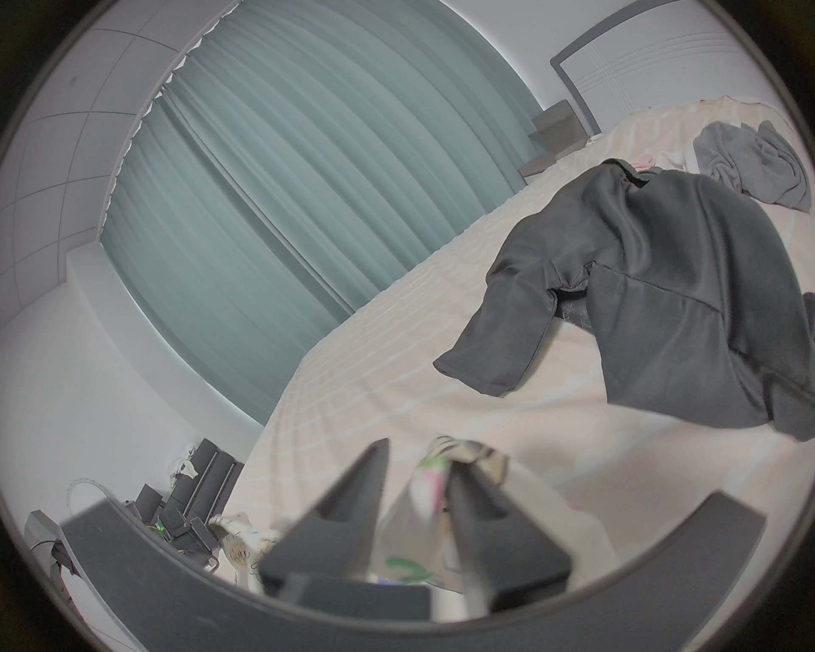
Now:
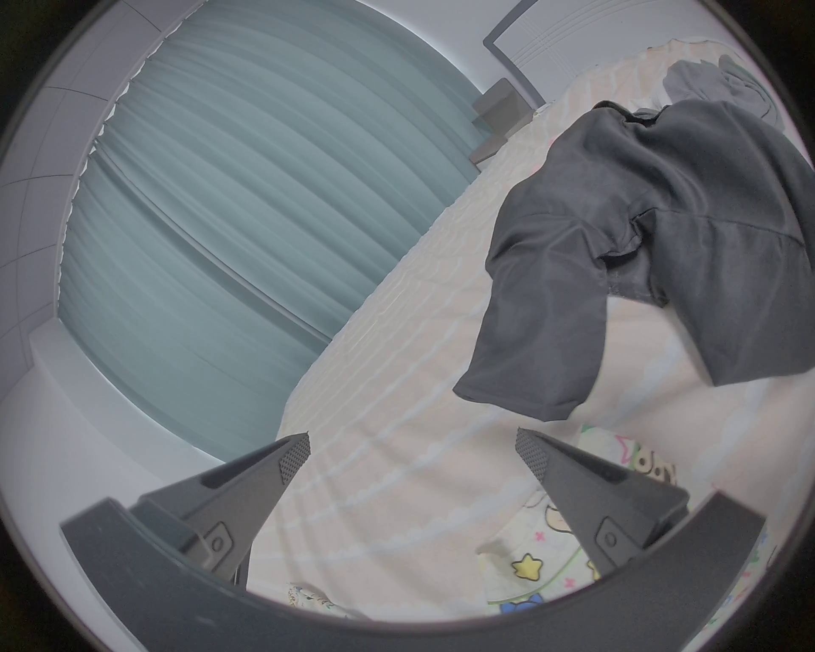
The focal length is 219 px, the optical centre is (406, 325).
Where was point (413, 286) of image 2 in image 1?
[434, 281]
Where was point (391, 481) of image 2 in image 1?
[373, 423]
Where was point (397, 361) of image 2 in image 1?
[404, 339]
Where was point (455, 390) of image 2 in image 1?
[434, 364]
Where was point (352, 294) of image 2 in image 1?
[383, 275]
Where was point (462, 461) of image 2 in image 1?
[425, 414]
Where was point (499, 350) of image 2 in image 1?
[469, 341]
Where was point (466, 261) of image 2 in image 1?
[479, 270]
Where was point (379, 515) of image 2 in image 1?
[357, 446]
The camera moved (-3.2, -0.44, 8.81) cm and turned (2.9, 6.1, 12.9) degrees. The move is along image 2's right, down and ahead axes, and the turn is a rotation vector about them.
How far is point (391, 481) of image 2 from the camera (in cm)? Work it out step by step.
Match in image 1: (373, 423)
Lens distortion: too large to triangulate
Depth: about 23.6 cm
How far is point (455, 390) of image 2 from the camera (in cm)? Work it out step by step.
Match in image 1: (434, 364)
Lens distortion: small
Corrected for the turn = (434, 364) rotated by (-2.9, -6.1, -12.9) degrees = (420, 370)
Shift in x = 420 - 455 = -35 px
Pixels from centre = 420 - 406 = 14 px
Depth = (focal length * move right - pixels from centre * move ahead) / shift = (219 * (-3.2) - 14 * 8.81) / (-35) = (-700.8 - 123.34) / (-35) = -824.14 / (-35) = 23.5 cm
